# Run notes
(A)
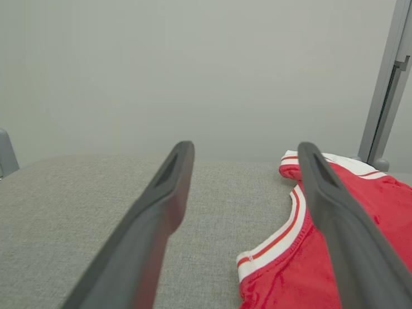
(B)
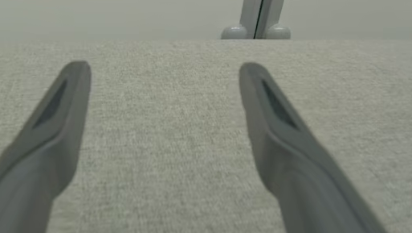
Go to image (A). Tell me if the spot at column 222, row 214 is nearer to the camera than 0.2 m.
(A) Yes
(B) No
B
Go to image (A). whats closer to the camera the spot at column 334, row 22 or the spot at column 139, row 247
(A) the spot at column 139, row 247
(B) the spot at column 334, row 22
A
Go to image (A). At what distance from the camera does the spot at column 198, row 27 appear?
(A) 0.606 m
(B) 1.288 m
A
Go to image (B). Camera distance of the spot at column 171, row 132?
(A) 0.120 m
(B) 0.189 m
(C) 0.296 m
B
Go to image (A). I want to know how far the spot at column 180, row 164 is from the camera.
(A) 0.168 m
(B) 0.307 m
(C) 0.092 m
C
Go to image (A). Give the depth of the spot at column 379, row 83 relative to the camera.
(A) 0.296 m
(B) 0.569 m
B
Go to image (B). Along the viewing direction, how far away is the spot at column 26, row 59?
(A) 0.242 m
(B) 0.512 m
A
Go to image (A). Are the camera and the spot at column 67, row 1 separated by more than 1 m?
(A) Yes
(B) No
B
